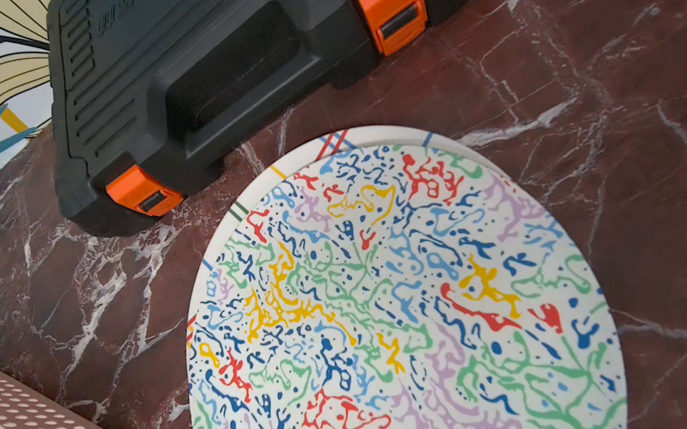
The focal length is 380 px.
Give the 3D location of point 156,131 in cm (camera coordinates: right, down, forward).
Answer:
(-13.8, -5.7, 27.0)

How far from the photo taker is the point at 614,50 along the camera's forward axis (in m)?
0.249

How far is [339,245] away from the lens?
263mm

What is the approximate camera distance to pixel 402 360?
223 millimetres

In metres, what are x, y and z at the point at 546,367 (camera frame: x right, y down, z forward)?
(0.099, 0.072, 0.197)

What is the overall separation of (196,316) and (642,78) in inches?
12.50

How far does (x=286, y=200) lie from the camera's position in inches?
11.26

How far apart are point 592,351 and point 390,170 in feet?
0.468

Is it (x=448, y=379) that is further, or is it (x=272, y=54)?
(x=272, y=54)

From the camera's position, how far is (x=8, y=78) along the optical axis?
1.483 ft

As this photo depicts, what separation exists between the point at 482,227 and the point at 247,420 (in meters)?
0.191

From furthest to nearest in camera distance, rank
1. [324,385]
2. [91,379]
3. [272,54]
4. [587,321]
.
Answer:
[91,379] → [272,54] → [324,385] → [587,321]

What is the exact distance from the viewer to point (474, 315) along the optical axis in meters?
0.217

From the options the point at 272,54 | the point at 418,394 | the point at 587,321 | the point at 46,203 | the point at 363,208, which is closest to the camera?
the point at 587,321

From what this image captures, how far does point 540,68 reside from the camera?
26.1cm

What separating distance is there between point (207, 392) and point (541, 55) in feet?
1.003

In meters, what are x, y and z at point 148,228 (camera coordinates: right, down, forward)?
(-0.184, 0.013, 0.340)

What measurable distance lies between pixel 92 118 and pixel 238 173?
0.126m

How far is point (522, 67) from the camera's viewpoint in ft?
0.872

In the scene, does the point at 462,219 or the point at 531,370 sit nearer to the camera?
the point at 531,370

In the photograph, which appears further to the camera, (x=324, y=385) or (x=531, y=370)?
(x=324, y=385)

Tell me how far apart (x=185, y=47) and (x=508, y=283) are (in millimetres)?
262

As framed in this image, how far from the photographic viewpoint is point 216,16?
27.5 cm
